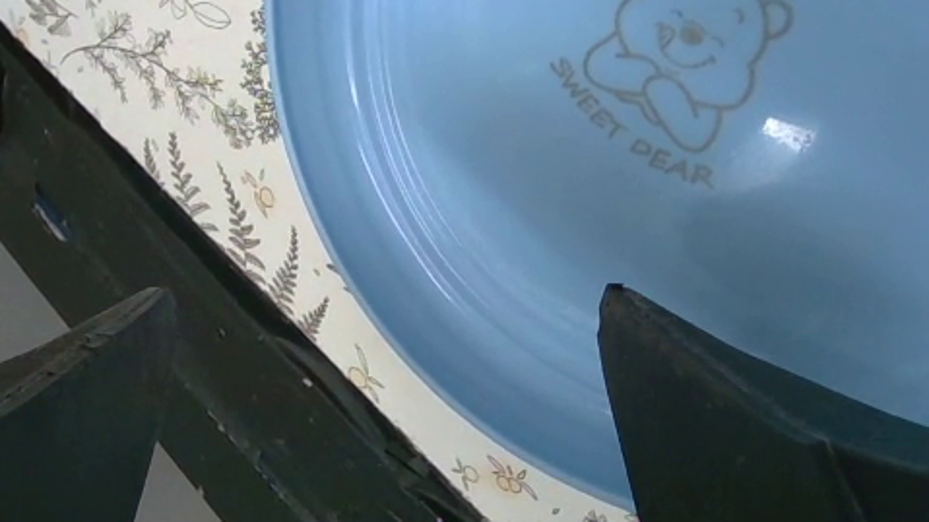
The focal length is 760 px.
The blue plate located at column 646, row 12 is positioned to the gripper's right.
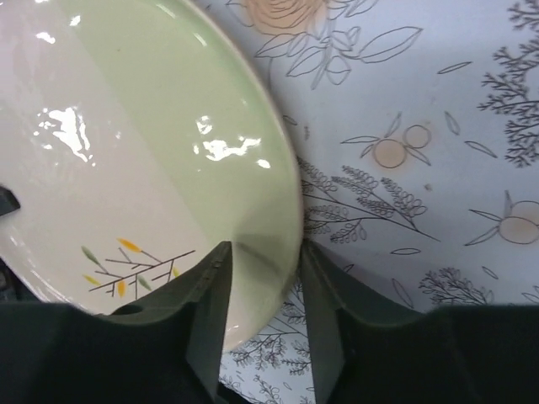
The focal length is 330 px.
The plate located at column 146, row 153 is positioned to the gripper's left.
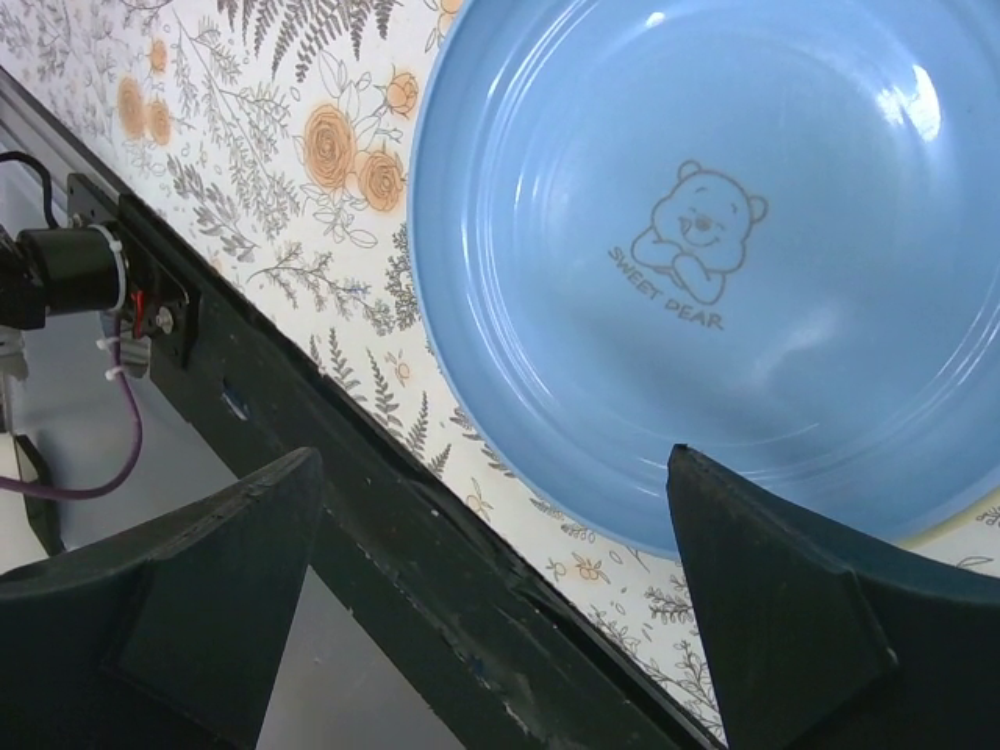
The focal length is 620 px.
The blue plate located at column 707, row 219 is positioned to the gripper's right.
